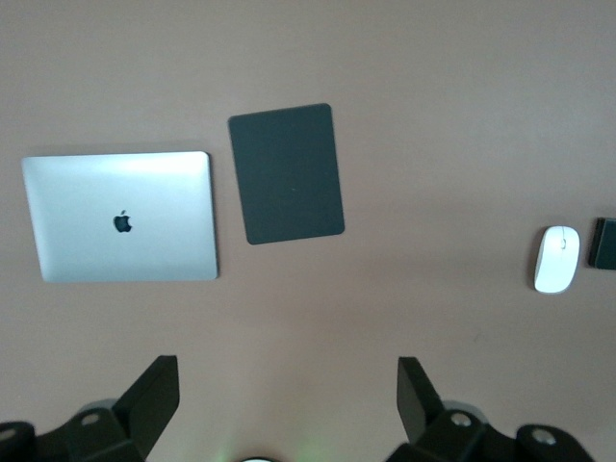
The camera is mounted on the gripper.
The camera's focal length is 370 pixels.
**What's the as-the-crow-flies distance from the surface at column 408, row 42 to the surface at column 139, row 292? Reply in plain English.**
Measured point to point, the surface at column 408, row 42 and the surface at column 139, row 292 are 597 millimetres apart.

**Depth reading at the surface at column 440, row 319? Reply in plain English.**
The surface at column 440, row 319 appears at a camera distance of 643 millimetres.

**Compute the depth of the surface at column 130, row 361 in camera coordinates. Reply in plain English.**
The scene depth at the surface at column 130, row 361 is 669 millimetres.

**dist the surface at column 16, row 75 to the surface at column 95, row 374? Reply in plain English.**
The surface at column 16, row 75 and the surface at column 95, row 374 sit about 518 millimetres from each other.

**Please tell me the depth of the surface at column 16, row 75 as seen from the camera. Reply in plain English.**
The surface at column 16, row 75 appears at a camera distance of 578 millimetres.

